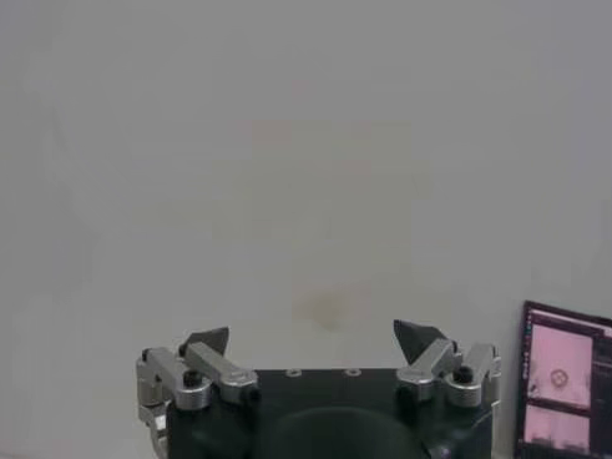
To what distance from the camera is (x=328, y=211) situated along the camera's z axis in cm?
65.4

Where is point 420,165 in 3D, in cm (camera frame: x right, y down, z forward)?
(18.4, -10.3, 67.2)

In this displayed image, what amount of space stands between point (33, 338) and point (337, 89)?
608 millimetres

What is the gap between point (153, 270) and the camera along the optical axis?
0.63 m

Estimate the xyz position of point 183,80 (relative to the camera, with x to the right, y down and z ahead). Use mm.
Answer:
(-194, -235, 650)

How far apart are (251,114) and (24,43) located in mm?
383

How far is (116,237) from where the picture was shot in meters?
0.63

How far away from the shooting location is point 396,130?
2.197 ft

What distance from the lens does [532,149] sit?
0.70 metres

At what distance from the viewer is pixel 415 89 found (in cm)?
67.6

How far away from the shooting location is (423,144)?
0.67 meters

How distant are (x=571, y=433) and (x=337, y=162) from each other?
55.8 centimetres

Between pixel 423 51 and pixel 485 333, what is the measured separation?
470 mm

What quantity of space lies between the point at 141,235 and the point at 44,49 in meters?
0.34

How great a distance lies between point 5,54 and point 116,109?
0.666 feet

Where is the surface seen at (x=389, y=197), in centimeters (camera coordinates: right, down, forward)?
(13.3, -5.1, 66.5)

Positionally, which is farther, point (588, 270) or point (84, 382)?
point (588, 270)

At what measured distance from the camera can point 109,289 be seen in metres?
0.62

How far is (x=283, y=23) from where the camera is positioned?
0.67 meters
